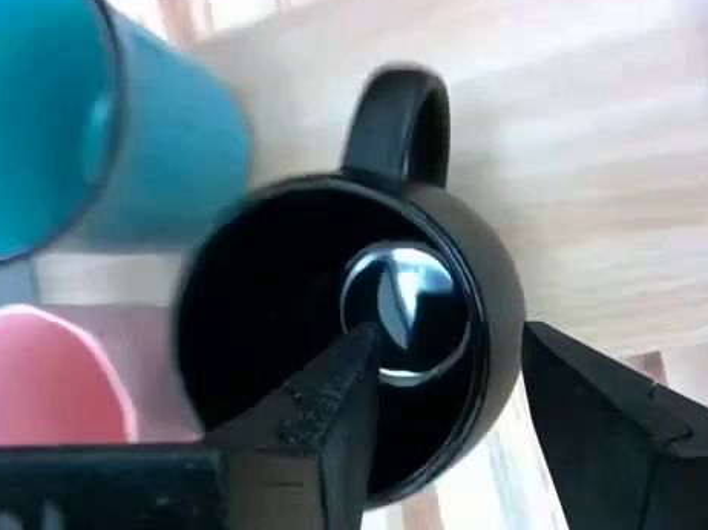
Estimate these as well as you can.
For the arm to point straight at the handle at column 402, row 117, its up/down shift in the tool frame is 0.044 m up.
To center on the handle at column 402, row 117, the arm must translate left.
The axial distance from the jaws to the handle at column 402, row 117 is 0.055 m.
